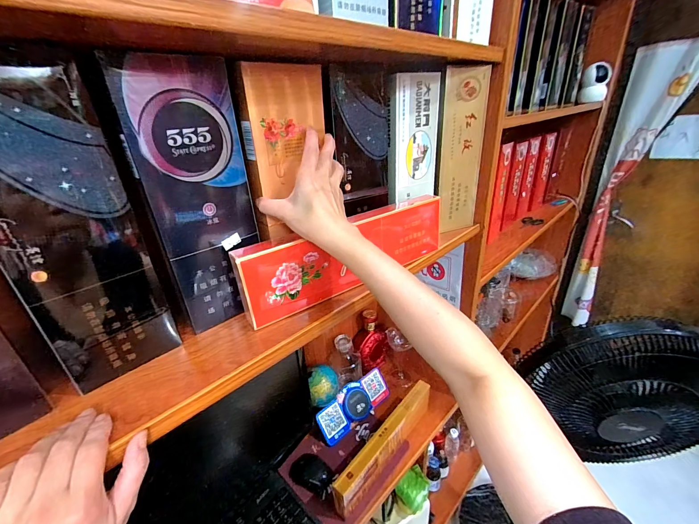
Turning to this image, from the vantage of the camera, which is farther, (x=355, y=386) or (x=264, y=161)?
(x=355, y=386)

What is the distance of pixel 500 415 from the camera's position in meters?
0.273

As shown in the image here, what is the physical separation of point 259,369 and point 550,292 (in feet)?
4.384

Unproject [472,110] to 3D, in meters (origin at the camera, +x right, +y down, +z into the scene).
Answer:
(0.204, -0.252, 0.508)

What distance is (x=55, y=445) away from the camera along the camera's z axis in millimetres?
226

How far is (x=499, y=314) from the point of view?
3.305 feet

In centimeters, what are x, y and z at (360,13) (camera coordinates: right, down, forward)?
(1.3, -29.6, 36.4)

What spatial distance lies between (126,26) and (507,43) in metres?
0.516

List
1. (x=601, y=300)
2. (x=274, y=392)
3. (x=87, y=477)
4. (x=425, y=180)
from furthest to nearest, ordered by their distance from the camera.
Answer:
(x=601, y=300) → (x=274, y=392) → (x=425, y=180) → (x=87, y=477)

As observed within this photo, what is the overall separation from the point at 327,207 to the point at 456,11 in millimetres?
365

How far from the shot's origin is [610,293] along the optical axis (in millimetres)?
1506

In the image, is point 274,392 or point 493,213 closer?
point 274,392

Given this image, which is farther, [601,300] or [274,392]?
[601,300]

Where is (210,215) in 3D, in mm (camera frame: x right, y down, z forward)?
(-151, -51, 332)

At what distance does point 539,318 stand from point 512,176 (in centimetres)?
78.3

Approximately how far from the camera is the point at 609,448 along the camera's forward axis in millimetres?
636

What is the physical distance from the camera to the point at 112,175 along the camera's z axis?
10.39 inches

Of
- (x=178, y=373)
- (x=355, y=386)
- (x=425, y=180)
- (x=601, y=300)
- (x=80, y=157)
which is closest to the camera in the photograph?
(x=80, y=157)

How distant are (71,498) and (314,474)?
0.570m

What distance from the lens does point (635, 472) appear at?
116.8cm

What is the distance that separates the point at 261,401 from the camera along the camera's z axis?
26.72 inches

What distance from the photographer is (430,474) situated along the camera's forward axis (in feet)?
3.752

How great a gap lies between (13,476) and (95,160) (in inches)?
9.27
